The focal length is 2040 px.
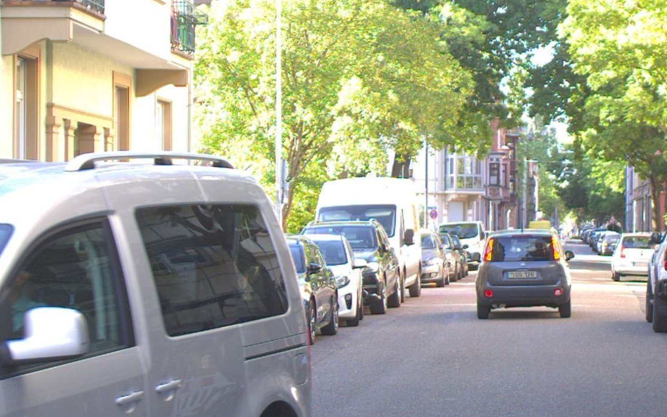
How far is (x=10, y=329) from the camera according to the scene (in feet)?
26.5

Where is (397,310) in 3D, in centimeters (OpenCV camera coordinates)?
(116, 184, 3713)

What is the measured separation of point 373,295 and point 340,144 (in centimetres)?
2719

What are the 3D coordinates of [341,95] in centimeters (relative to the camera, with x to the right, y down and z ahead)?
(21, -324, 5864)

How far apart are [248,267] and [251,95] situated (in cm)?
5227

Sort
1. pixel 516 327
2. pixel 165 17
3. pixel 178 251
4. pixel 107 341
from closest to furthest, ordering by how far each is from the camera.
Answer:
1. pixel 107 341
2. pixel 178 251
3. pixel 516 327
4. pixel 165 17

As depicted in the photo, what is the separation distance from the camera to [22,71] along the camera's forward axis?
28.5 meters

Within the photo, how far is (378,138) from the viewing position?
64.8 meters

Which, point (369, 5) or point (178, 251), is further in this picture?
point (369, 5)

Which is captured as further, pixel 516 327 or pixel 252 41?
pixel 252 41

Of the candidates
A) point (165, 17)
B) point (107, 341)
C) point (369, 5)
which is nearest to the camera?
point (107, 341)

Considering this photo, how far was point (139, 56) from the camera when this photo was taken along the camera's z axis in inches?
1361

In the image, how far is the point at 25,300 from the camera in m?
8.08

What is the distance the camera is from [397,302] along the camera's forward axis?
121 feet

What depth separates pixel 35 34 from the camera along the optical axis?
28.3 metres

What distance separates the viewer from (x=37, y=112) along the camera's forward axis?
30.0m

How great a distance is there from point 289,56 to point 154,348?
51.2 meters

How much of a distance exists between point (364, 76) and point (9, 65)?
114 feet

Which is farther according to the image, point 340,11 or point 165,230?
point 340,11

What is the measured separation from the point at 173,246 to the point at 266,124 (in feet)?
179

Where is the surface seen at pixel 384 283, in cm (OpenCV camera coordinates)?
(92, 134, 3668)

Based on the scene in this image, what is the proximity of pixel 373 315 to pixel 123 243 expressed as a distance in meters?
24.3

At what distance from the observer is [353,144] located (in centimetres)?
5954
